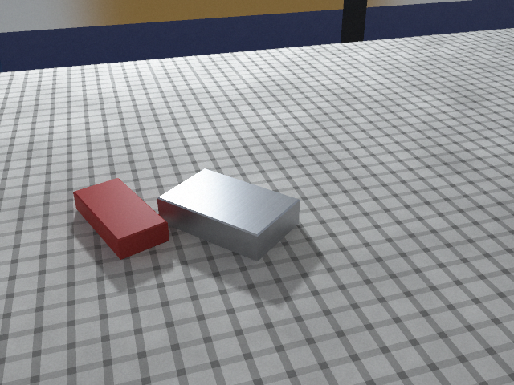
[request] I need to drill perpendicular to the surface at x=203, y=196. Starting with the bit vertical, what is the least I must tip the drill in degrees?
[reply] 0 degrees.
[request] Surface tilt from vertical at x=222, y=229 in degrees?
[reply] 0 degrees.
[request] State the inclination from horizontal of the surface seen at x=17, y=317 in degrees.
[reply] 0 degrees.
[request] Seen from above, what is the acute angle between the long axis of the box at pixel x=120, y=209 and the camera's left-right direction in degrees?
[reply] 53 degrees.
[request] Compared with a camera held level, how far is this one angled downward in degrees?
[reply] 30 degrees.
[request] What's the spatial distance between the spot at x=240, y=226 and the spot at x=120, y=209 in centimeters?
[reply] 7.5 centimetres.
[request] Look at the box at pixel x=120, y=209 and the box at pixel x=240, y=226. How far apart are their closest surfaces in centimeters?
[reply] 0.5 centimetres.
